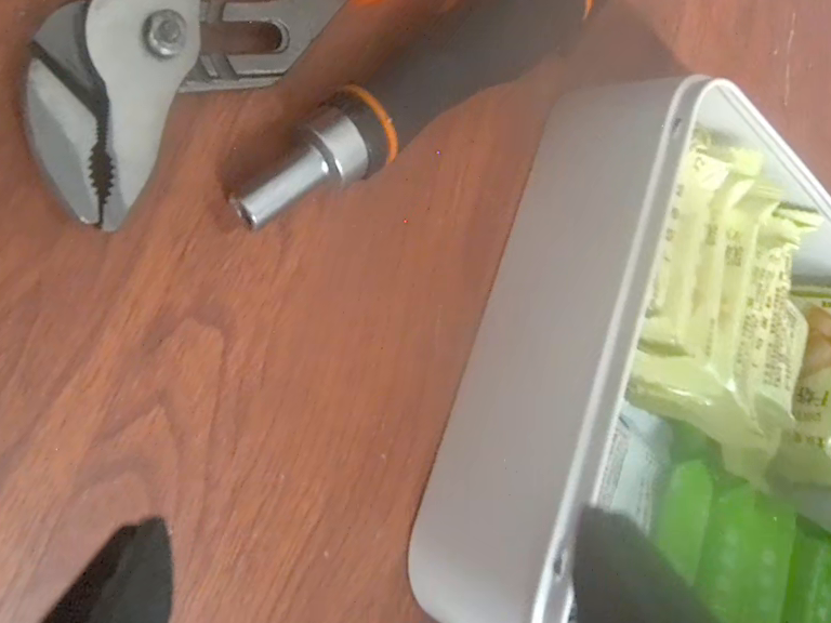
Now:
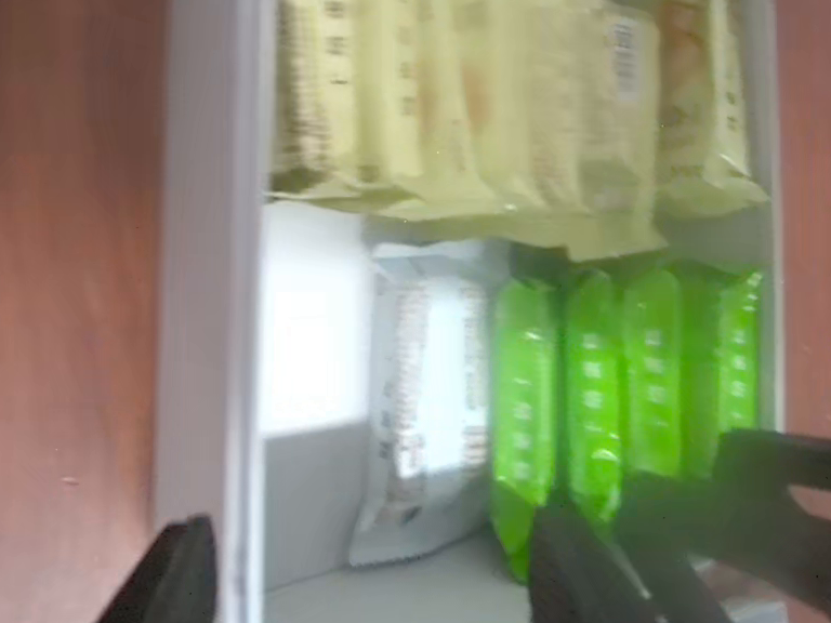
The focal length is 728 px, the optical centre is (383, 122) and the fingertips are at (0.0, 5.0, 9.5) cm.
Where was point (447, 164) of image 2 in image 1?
[699, 346]
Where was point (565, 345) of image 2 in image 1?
[712, 530]
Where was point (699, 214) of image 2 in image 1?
[806, 479]
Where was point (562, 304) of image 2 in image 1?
[717, 497]
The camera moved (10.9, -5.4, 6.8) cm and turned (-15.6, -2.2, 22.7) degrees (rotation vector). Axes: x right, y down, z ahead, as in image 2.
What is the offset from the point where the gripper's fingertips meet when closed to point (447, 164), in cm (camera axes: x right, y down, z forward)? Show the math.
Same point in image 1: (699, 346)
Lens distortion: small
With the camera's turn undone = (699, 346) rotated by (15.6, 2.2, -22.7) degrees = (749, 6)
Shift in x = 749 − 447 = 302 px
Pixels from centre = 749 − 383 = 366 px
Depth = (focal length × move right − pixels from centre × move ahead) / shift = (728 × 10.9 − 366 × 6.8) / 302 = (7935.2 − 2488.8) / 302 = 5446.4 / 302 = 18.0 cm
Right of the camera = (x − centre x) × depth / focal length = (447 − 383) × 18.0 / 728 = 1.6 cm
Down from the camera = (y − centre y) × depth / focal length = (164 − 122) × 18.0 / 728 = 1.0 cm
From the fingertips = (right, down, depth) − fingertips = (1.6, 1.0, 18.0) − (0.0, 5.0, 9.5) = (1.6, -4.0, 8.5) cm
Would closing now pinch that exact spot? no
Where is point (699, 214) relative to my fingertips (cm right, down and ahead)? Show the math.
Same point in image 1: (806, 479)
Lens distortion: small
With the camera's turn undone = (806, 479) rotated by (15.6, 2.2, -22.7) degrees = (882, 85)
Shift in x = 882 − 699 = 183 px
Pixels from centre = 882 − 383 = 499 px
Depth = (focal length × move right − pixels from centre × move ahead) / shift = (728 × 10.9 − 499 × 6.8) / 183 = (7935.2 − 3393.2) / 183 = 4542 / 183 = 24.8 cm
Right of the camera = (x − centre x) × depth / focal length = (699 − 383) × 24.8 / 728 = 10.8 cm
Down from the camera = (y − centre y) × depth / focal length = (214 − 122) × 24.8 / 728 = 3.1 cm
From the fingertips = (right, down, depth) − fingertips = (10.8, 3.1, 24.8) − (0.0, 5.0, 9.5) = (10.8, -1.9, 15.3) cm
Would closing now pinch that exact spot? no
